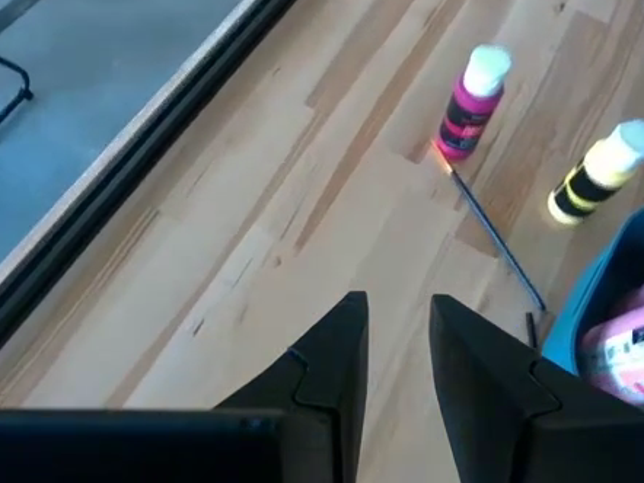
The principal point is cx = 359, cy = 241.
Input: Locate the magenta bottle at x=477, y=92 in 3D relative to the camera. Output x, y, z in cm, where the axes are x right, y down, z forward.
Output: [8.1, -10.1, 32.1]
